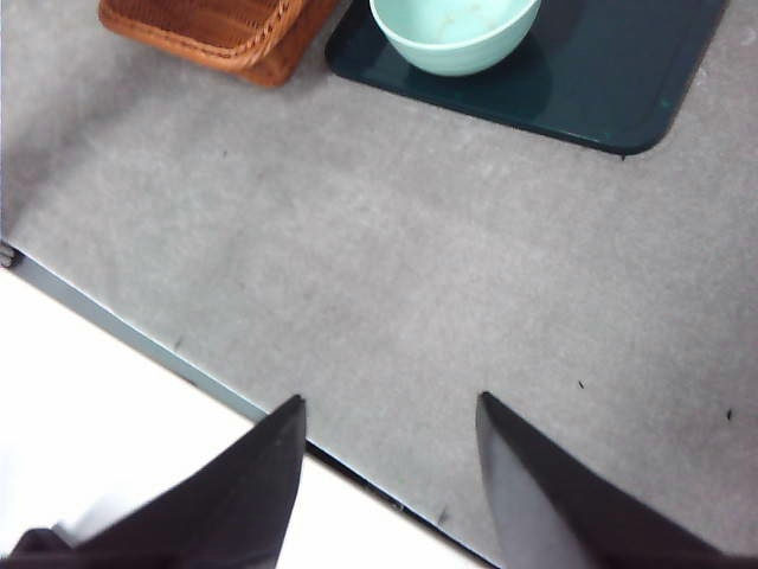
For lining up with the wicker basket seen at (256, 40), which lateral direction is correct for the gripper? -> Left
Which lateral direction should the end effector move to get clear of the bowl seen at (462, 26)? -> Left
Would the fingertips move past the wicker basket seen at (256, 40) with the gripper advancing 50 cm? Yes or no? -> Yes
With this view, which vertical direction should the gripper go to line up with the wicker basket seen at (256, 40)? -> Up
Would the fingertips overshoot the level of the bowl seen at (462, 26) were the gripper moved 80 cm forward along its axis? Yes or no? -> Yes
